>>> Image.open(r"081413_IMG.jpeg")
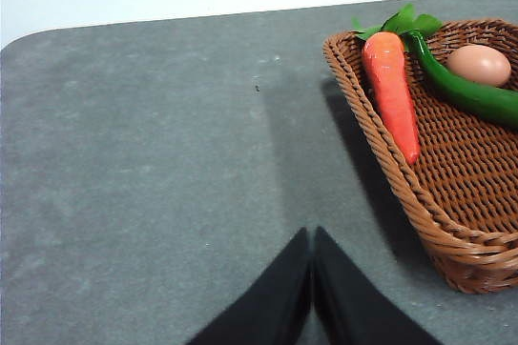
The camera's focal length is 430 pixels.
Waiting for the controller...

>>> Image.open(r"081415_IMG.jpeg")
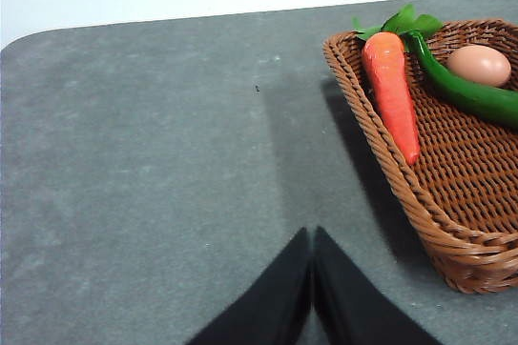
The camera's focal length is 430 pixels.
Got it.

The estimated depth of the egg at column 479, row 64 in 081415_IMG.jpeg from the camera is 16 inches.
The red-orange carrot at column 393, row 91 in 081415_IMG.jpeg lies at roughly 14 inches from the camera.
